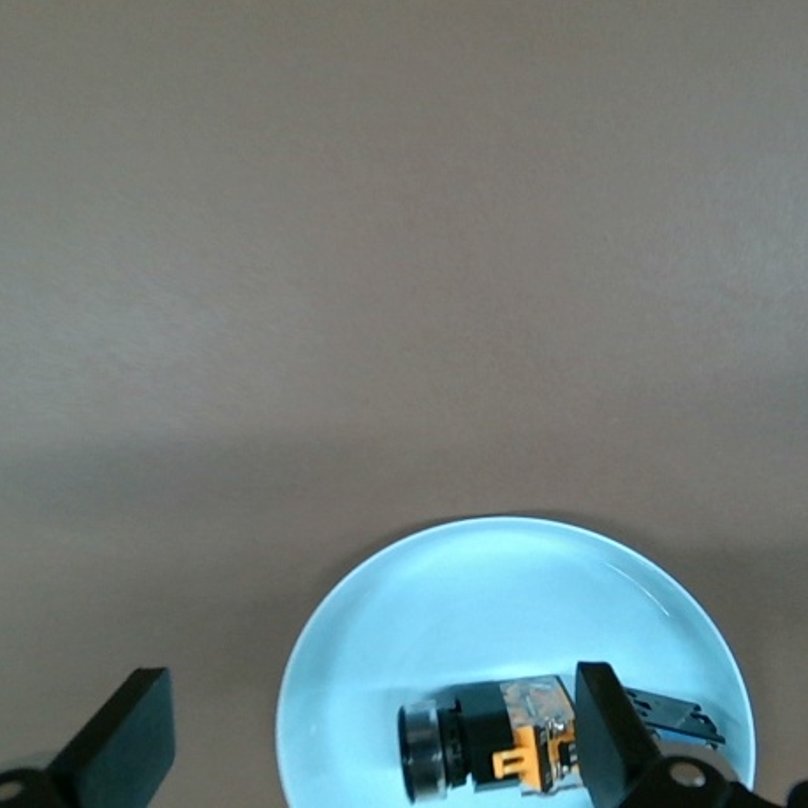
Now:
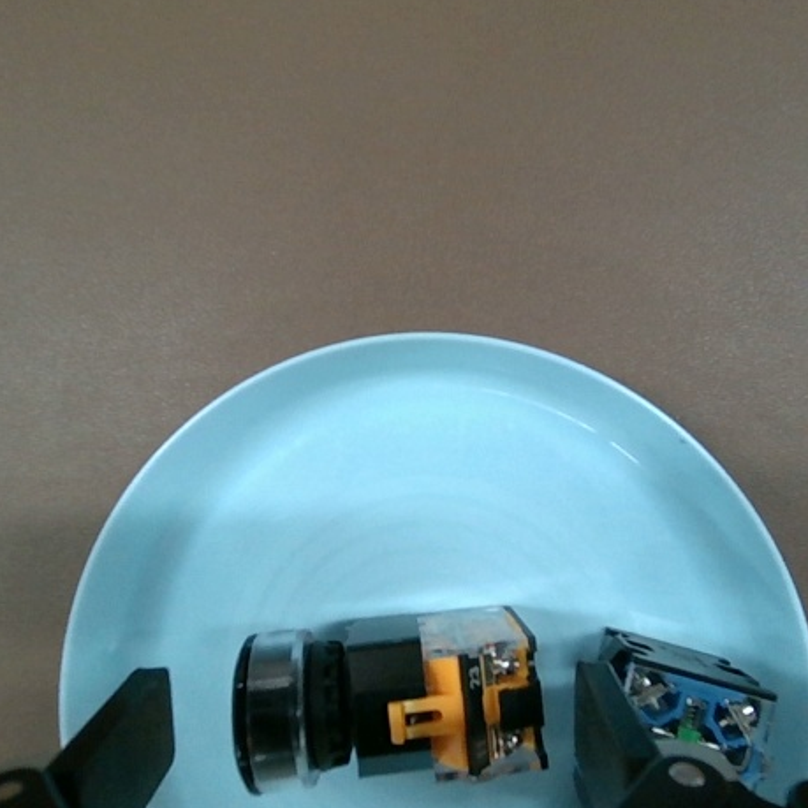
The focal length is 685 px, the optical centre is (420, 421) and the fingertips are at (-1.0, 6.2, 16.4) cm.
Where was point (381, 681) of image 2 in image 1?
[487, 739]
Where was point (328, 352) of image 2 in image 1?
[441, 528]
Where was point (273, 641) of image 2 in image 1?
[417, 710]
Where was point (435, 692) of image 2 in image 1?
[520, 746]
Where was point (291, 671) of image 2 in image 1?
[432, 732]
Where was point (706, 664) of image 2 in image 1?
[685, 715]
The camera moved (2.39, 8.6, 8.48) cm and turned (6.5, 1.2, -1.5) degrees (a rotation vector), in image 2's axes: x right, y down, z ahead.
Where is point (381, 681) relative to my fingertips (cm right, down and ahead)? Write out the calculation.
Same point in image 1: (487, 739)
Lens distortion: small
Corrected for the turn = (487, 739) rotated by (-6.5, -1.2, 1.5) degrees = (466, 840)
Parallax in y = 840 - 681 = 159 px
Pixels from centre = 840 - 421 = 419 px
Depth = (focal length × move down - pixels from centre × move ahead) / parallax = (685 × 8.6 - 419 × 8.48) / 159 = (5891 - 3553.12) / 159 = 2337.88 / 159 = 14.7 cm
Right of the camera = (x - centre x) × depth / focal length = (381 - 420) × 14.7 / 685 = -0.8 cm
Down from the camera = (y - centre y) × depth / focal length = (681 - 421) × 14.7 / 685 = 5.6 cm
From the fingertips = (right, down, depth) - fingertips = (-0.8, 5.6, 14.7) - (-1.0, 6.2, 16.4) = (0.2, -0.6, -1.7) cm
Would closing now pinch that exact spot? yes
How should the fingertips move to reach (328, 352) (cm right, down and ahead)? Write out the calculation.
Same point in image 1: (441, 528)
Lens distortion: small
Corrected for the turn = (441, 528) rotated by (-6.5, -1.2, 1.5) degrees = (423, 610)
Parallax in y = 610 - 352 = 258 px
Pixels from centre = 610 - 421 = 189 px
Depth = (focal length × move down - pixels from centre × move ahead) / parallax = (685 × 8.6 - 189 × 8.48) / 258 = (5891 - 1602.72) / 258 = 4288.28 / 258 = 16.6 cm
Right of the camera = (x - centre x) × depth / focal length = (328 - 420) × 16.6 / 685 = -2.2 cm
Down from the camera = (y - centre y) × depth / focal length = (352 - 421) × 16.6 / 685 = -1.7 cm
From the fingertips = (right, down, depth) - fingertips = (-2.2, -1.7, 16.6) - (-1.0, 6.2, 16.4) = (-1.2, -7.9, 0.2) cm
Would closing now pinch that exact spot? no
